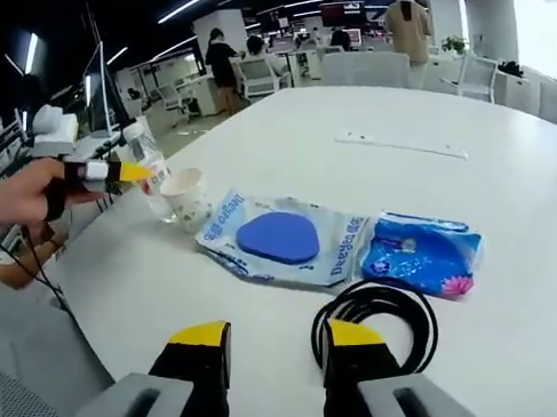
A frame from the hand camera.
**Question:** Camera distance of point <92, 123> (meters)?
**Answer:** 0.544 meters

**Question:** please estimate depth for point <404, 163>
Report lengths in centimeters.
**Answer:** 38.9 centimeters

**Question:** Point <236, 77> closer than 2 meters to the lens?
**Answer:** nope

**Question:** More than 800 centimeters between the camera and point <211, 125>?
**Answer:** nope

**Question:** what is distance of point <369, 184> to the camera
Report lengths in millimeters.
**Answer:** 361 millimeters

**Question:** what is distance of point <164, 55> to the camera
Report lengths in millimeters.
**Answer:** 4059 millimeters

